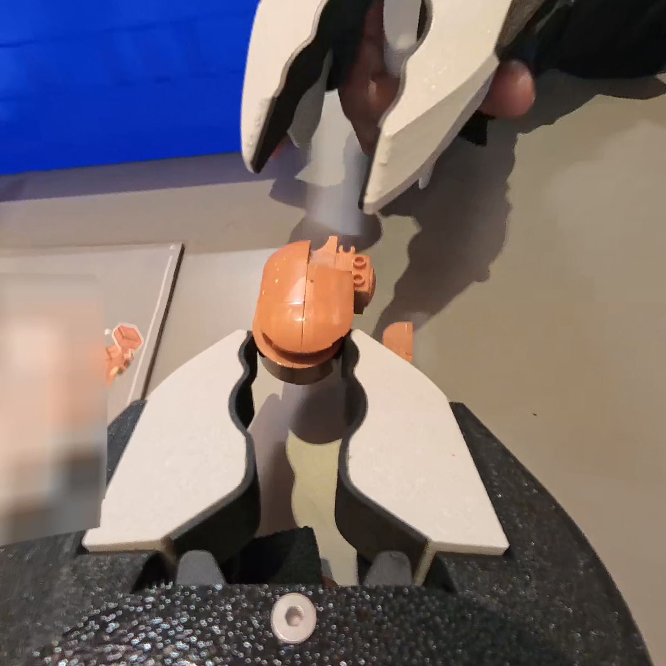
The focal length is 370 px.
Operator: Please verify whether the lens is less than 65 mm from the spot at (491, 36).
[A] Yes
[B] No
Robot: B
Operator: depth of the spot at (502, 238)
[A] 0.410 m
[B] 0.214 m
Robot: B
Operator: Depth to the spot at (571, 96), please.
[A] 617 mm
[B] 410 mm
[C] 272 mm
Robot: C
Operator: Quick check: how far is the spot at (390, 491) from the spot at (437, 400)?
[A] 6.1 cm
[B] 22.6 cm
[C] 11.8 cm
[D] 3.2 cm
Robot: D
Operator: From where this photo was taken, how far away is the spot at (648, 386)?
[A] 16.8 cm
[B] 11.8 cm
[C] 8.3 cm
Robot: A
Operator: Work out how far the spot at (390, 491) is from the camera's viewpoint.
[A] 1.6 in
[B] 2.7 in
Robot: B
